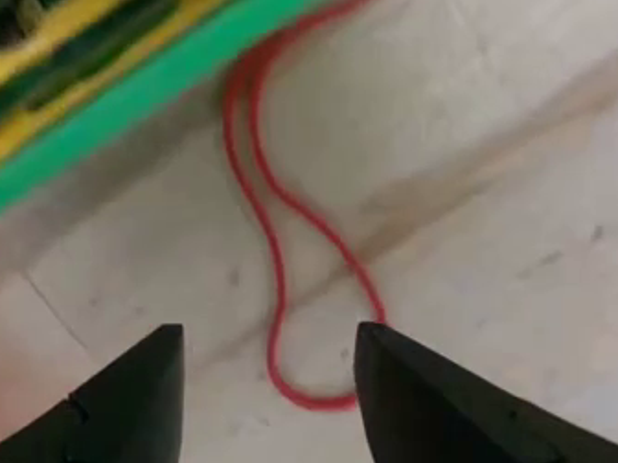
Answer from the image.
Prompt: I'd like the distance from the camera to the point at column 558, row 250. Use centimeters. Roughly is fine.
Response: 15 centimeters

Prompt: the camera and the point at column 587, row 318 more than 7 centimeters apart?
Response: yes

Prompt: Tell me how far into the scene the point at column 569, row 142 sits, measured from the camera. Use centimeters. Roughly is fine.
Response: 14 centimeters

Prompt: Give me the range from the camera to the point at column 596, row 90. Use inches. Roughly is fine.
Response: 5 inches

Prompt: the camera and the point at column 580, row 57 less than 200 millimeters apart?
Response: yes

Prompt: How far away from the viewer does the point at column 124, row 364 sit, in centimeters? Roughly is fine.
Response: 8 centimeters

